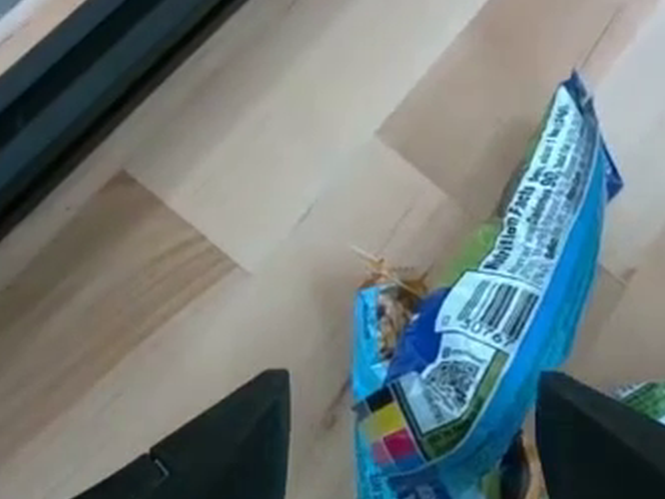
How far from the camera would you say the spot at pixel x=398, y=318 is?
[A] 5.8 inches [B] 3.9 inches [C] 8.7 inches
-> [A]
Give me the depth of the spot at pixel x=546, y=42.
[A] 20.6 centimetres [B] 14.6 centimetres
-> [A]
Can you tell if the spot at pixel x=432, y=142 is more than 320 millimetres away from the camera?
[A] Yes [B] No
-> [B]
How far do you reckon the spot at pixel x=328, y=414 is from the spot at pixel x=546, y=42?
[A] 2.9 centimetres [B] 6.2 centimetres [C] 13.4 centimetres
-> [C]
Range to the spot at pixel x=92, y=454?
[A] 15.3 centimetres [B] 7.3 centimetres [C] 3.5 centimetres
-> [A]
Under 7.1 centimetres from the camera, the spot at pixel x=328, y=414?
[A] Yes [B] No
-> [B]
